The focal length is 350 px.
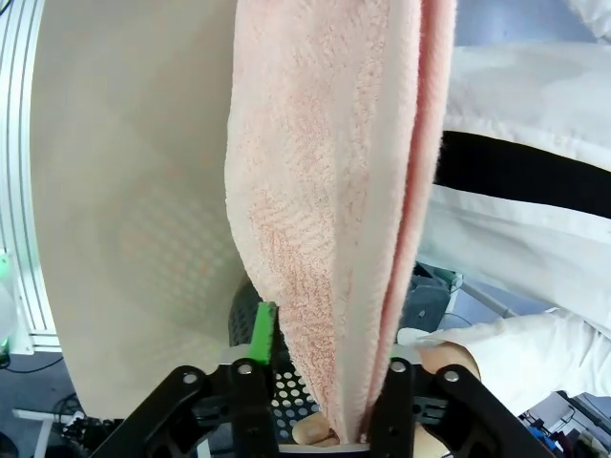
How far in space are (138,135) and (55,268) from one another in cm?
24.3

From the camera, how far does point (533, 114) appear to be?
0.35m

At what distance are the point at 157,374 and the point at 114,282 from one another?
19.0cm

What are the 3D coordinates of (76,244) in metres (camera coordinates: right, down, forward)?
(-0.340, 0.014, 0.432)

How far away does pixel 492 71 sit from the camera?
0.41 m

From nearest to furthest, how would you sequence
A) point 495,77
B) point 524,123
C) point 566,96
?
point 566,96 → point 524,123 → point 495,77

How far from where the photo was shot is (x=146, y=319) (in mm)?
505

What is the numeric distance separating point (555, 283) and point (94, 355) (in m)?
0.71

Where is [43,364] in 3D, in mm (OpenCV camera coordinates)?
(-1319, 646, 1278)

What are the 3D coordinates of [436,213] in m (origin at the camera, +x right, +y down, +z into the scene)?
(0.208, -0.035, 0.525)

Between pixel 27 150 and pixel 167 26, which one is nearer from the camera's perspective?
pixel 167 26

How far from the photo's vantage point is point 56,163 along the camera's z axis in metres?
0.39

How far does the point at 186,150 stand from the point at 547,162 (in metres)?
0.47

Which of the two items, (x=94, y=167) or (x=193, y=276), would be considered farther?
(x=193, y=276)

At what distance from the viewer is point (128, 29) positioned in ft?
1.20

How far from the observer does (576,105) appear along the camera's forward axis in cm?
29.6

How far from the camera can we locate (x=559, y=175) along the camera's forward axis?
0.33 m

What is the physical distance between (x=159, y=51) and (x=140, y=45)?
0.03m

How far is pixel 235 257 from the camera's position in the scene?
1.720 ft

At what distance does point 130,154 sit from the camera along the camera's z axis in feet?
1.39

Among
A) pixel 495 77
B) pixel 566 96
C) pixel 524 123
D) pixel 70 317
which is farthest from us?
pixel 70 317

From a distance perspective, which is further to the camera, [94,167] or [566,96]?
[94,167]

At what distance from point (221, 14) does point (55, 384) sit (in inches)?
73.21
